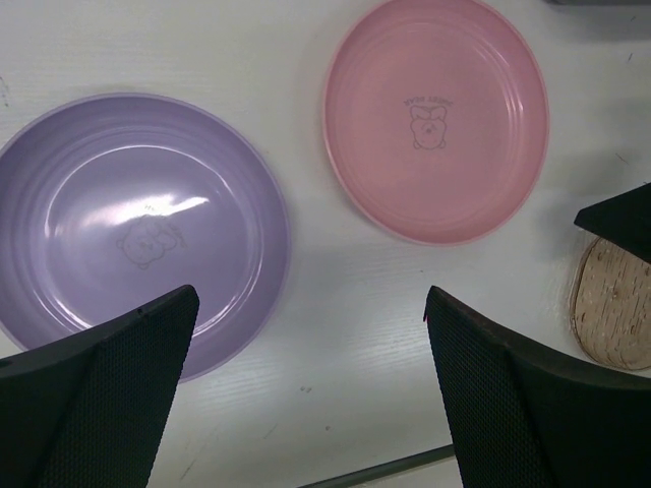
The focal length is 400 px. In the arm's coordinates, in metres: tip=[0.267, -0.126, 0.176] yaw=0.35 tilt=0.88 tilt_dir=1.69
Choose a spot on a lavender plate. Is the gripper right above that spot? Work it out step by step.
Lavender plate: at (133, 224)
Where the gripper would land: (262, 261)
Gap right in the picture ≈ -0.091 m
Gap up in the picture ≈ 0.028 m
Picture right, in the arm's axes = (cos(yaw), sin(yaw)) = (cos(0.35), sin(0.35)) = (0.939, 0.343)
Picture up, in the arm's axes = (-sin(yaw), cos(yaw)) = (-0.343, 0.939)
Move = gap right · picture right + gap up · picture up = -0.091 · (0.939, 0.343) + 0.028 · (-0.343, 0.939) = (-0.095, -0.005) m
Target = tip + move = (0.267, -0.126) + (-0.095, -0.005) = (0.172, -0.131) m
Distance to move = √((-0.095)² + (-0.005)²) = 0.095 m
Lined up (within 0.02 m)? 0.095 ≥ 0.02, so no
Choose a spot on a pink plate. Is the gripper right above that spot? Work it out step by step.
Pink plate: at (437, 116)
Where the gripper would land: (262, 261)
Gap right in the picture ≈ 0.147 m
Gap up in the picture ≈ 0.121 m
Picture right, in the arm's axes = (cos(yaw), sin(yaw)) = (cos(0.35), sin(0.35)) = (0.939, 0.343)
Picture up, in the arm's axes = (-sin(yaw), cos(yaw)) = (-0.343, 0.939)
Move = gap right · picture right + gap up · picture up = 0.147 · (0.939, 0.343) + 0.121 · (-0.343, 0.939) = (0.097, 0.164) m
Target = tip + move = (0.267, -0.126) + (0.097, 0.164) = (0.364, 0.038) m
Distance to move = √(0.097² + 0.164²) = 0.191 m
Lined up (within 0.02 m)? 0.191 ≥ 0.02, so no
